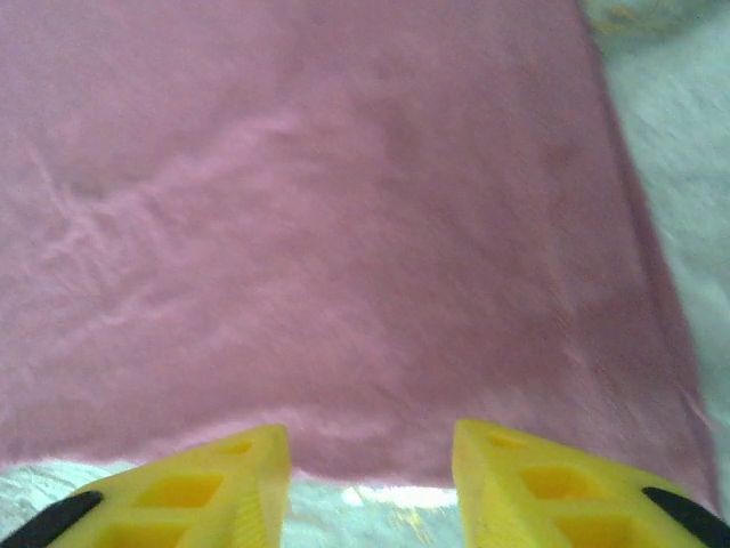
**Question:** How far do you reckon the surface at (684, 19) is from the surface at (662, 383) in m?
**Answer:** 0.084 meters

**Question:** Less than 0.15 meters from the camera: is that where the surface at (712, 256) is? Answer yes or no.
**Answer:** yes

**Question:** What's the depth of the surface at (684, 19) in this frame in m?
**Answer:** 0.099 meters

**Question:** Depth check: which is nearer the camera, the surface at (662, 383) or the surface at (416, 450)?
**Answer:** the surface at (662, 383)

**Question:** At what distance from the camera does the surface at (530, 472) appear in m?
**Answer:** 0.071 meters

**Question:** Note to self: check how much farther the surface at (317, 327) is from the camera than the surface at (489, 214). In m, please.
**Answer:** 0.029 meters

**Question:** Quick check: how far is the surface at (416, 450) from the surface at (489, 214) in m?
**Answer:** 0.076 meters

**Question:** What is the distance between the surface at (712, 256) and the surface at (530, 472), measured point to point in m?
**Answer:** 0.070 meters

